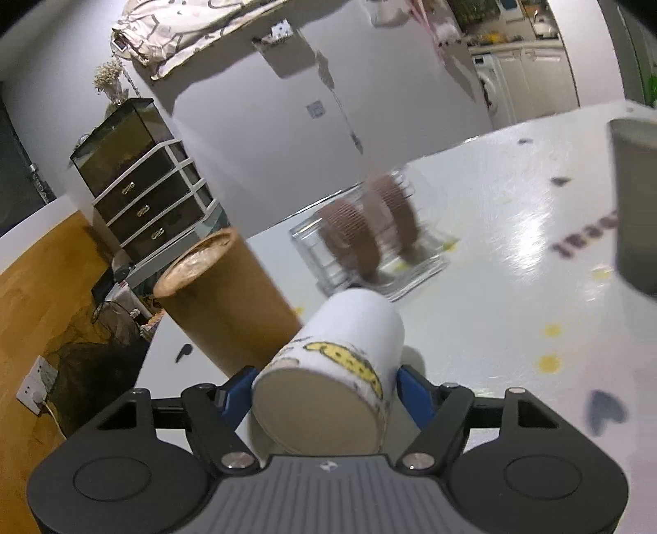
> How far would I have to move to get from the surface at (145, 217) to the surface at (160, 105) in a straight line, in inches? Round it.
About 17 in.
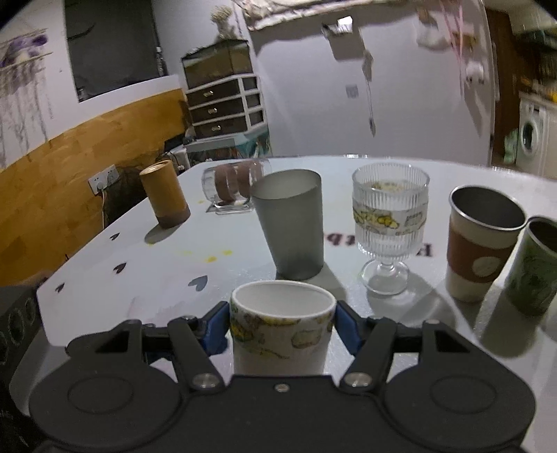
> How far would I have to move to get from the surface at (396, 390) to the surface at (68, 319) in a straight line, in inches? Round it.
About 18 in.
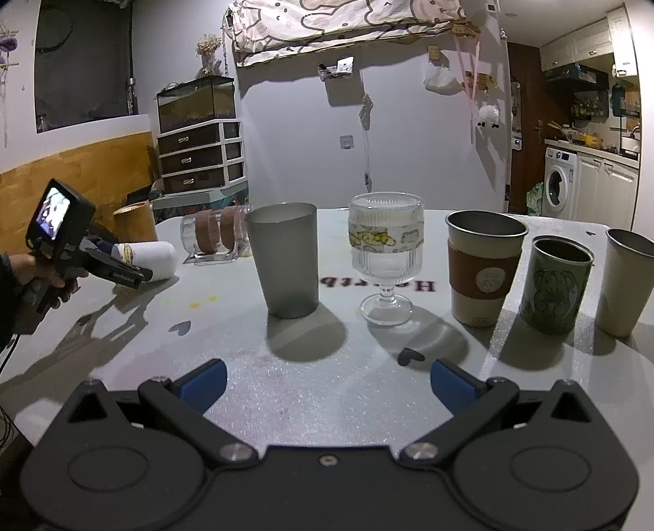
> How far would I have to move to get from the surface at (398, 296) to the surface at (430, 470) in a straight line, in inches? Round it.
About 12 in.
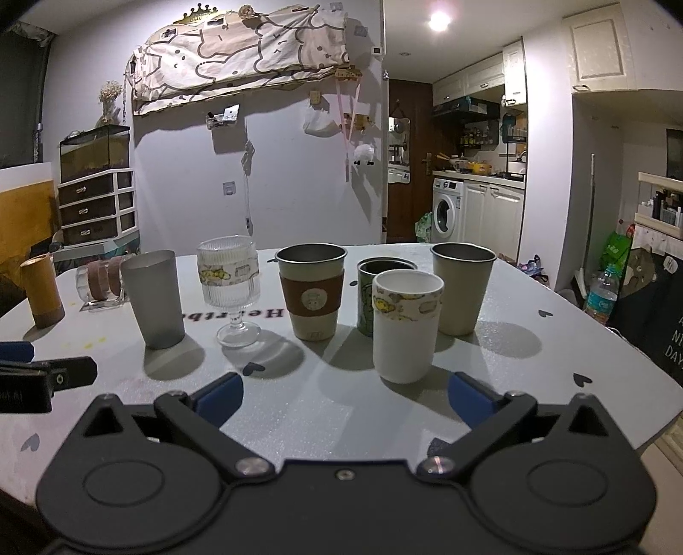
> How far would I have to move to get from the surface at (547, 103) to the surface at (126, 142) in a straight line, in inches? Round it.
About 88 in.
